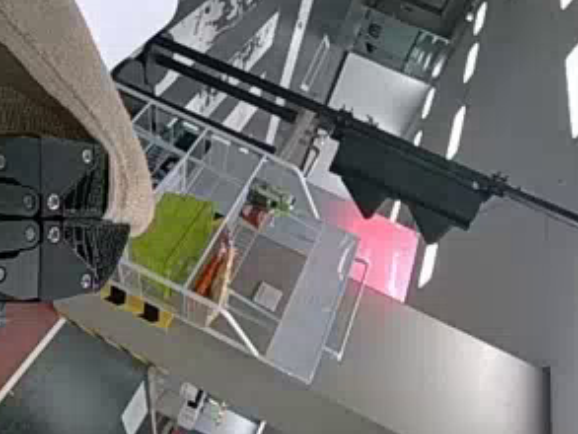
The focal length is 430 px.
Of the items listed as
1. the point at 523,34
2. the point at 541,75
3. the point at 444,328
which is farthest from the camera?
the point at 523,34

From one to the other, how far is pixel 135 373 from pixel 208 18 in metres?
4.351

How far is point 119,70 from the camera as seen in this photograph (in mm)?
2114

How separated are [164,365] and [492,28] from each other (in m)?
8.070

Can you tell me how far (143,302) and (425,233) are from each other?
4.628ft

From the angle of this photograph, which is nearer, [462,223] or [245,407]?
[462,223]

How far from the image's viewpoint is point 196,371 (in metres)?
2.370

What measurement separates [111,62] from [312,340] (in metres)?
1.288

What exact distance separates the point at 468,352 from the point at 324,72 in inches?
304.71

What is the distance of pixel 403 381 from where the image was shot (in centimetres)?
210.1

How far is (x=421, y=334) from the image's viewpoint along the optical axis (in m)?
2.273

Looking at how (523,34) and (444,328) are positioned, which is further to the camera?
(523,34)

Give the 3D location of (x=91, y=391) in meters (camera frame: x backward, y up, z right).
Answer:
(-3.979, -1.659, -1.876)

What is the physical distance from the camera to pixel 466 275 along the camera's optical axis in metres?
4.080

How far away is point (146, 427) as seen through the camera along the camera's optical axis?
7.846 metres

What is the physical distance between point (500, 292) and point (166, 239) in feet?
8.974

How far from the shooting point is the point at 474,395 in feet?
7.037

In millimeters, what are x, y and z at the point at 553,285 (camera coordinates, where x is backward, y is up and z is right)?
(-2695, -421, 1631)

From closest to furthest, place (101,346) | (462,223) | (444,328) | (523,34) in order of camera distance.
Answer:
(462,223), (444,328), (101,346), (523,34)

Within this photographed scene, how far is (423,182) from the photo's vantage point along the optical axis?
2006 mm

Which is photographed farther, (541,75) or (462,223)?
(541,75)

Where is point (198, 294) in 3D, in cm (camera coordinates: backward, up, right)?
(-139.5, -25.5, -29.9)

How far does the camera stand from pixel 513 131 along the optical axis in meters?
4.515
